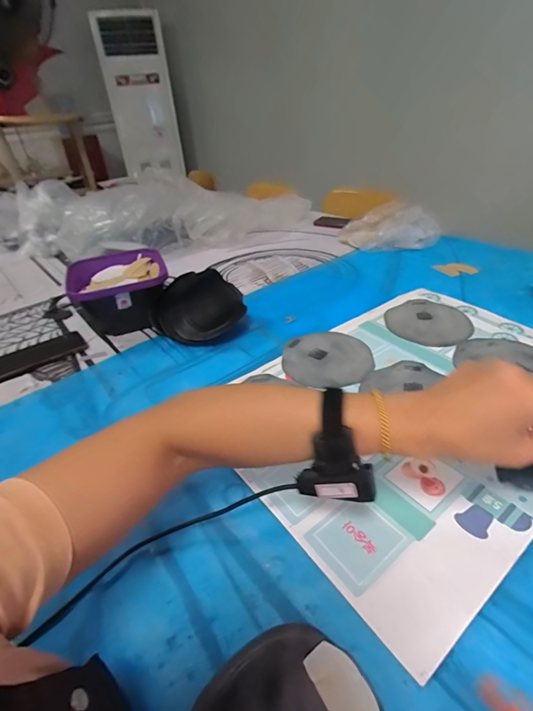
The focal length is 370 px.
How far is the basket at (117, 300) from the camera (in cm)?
74.5
